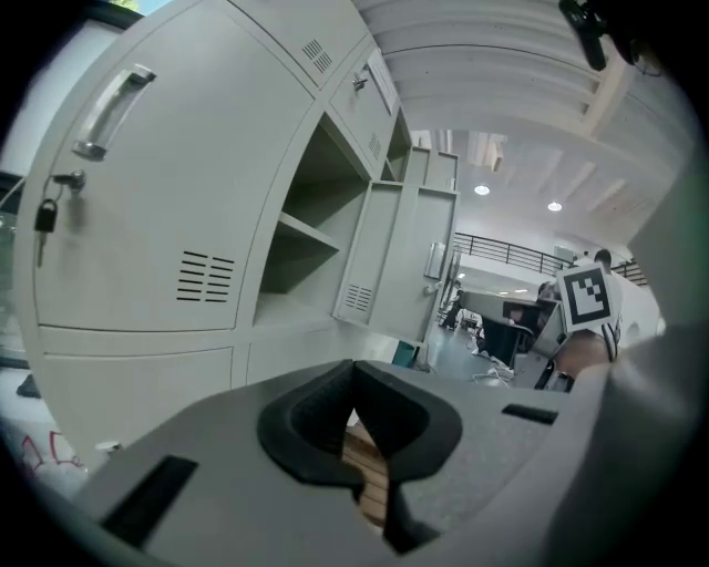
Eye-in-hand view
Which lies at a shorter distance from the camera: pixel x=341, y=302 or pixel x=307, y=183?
pixel x=341, y=302
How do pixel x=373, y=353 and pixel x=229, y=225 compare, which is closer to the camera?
pixel x=229, y=225
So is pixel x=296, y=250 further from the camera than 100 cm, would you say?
no
